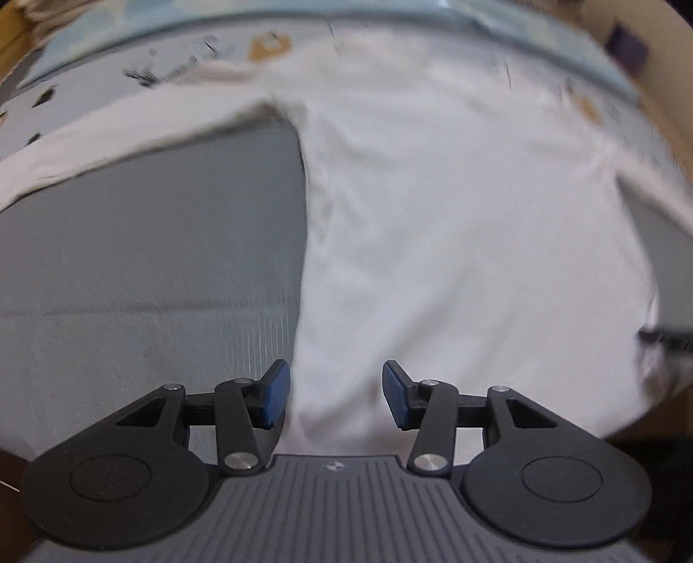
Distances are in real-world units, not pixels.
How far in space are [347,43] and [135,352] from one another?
0.46 m

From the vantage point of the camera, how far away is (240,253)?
0.23 m

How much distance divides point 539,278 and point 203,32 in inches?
24.16

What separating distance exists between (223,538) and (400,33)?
0.65 metres

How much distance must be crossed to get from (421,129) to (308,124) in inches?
4.74

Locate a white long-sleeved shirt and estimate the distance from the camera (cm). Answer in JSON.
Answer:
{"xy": [455, 225], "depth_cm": 25.9}

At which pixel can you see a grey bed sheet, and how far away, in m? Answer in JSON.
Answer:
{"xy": [151, 259], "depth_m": 0.226}

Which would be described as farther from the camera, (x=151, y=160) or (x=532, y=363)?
(x=151, y=160)

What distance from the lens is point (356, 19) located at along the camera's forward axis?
44.6 centimetres

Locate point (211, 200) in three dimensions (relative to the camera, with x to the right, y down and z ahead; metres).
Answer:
(-0.107, -0.075, 0.251)

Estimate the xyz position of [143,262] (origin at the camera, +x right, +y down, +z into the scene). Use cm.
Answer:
(-15.5, -2.1, 22.4)

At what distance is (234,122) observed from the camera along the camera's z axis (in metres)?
0.29

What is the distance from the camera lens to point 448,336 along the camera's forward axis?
220mm

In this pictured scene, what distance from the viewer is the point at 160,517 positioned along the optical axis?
0.129 feet

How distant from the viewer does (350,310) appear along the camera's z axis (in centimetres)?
22.1

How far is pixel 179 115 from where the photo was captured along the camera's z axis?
0.29 m

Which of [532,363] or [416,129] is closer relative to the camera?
[532,363]

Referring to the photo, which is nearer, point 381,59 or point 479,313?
point 479,313

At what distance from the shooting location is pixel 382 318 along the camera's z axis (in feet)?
0.72
